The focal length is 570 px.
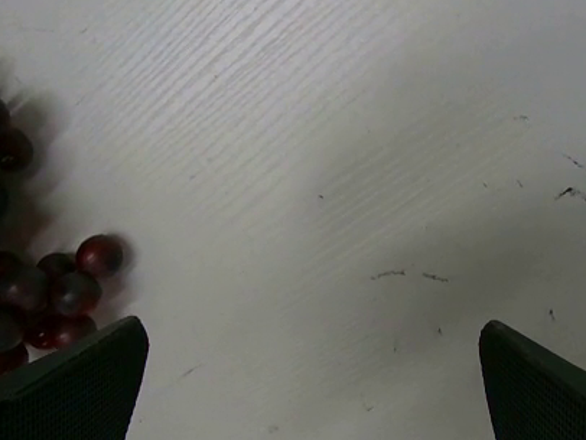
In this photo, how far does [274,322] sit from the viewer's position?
0.893 feet

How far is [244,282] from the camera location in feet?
0.89

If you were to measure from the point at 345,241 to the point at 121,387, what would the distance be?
142mm

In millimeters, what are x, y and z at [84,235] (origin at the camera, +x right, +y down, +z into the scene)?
(-101, 8, 283)

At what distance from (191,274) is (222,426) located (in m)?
0.08

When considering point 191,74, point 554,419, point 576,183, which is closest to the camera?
point 554,419

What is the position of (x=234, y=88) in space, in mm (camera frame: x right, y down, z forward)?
(-25, -57, 255)

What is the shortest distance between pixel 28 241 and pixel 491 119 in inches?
8.93

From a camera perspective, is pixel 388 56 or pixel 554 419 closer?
pixel 554 419

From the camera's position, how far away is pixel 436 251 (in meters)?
0.25

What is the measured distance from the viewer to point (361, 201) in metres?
0.25

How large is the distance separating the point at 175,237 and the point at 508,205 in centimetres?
15.3

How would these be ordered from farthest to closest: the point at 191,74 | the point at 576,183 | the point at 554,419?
the point at 191,74, the point at 576,183, the point at 554,419

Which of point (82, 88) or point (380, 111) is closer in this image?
point (380, 111)

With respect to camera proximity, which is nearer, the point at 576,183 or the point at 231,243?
the point at 576,183

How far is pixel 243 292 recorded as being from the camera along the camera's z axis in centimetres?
27.2

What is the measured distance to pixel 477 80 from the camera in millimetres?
234

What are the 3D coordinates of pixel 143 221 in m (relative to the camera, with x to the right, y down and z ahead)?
(-0.070, 0.001, 0.275)

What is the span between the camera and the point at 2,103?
0.25 m

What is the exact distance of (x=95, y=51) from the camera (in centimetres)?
26.4

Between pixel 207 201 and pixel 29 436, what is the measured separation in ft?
0.58

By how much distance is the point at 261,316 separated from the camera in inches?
10.75

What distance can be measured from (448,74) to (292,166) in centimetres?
7.7
